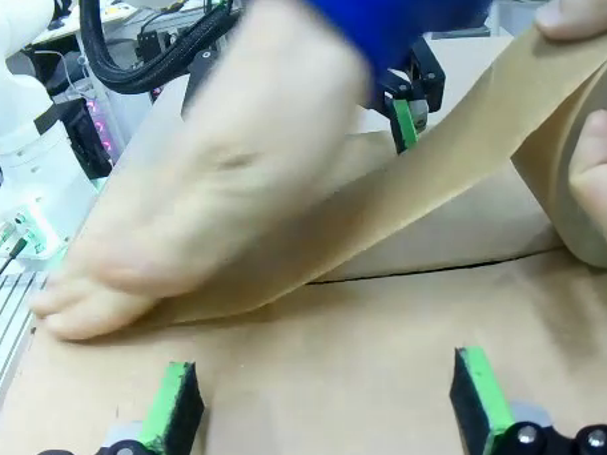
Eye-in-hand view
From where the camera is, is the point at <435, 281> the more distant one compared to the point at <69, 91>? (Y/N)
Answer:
N.
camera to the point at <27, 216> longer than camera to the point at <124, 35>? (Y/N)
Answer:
N.
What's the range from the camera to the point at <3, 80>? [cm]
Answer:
49.2 cm.
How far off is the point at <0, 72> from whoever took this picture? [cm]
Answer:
48.5 cm.
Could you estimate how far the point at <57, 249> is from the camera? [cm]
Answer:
63.1 cm.
